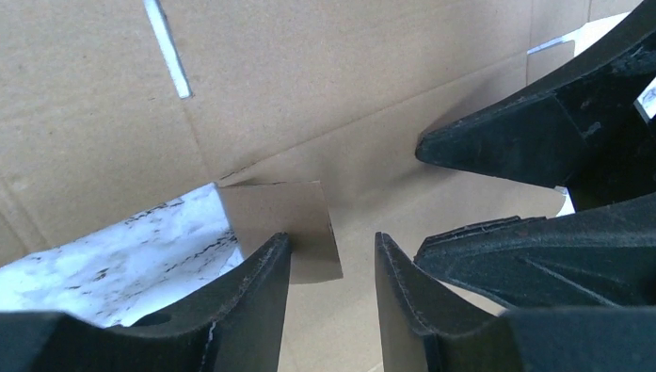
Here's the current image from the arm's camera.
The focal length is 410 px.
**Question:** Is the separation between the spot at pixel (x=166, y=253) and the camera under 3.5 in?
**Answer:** no

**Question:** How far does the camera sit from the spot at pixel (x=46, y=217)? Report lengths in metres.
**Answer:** 0.122

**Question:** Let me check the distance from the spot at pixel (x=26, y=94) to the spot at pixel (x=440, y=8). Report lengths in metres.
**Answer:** 0.152

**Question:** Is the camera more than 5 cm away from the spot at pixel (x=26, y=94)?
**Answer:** yes

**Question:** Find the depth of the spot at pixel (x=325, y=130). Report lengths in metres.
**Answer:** 0.163

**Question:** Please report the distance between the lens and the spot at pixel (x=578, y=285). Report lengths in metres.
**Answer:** 0.129

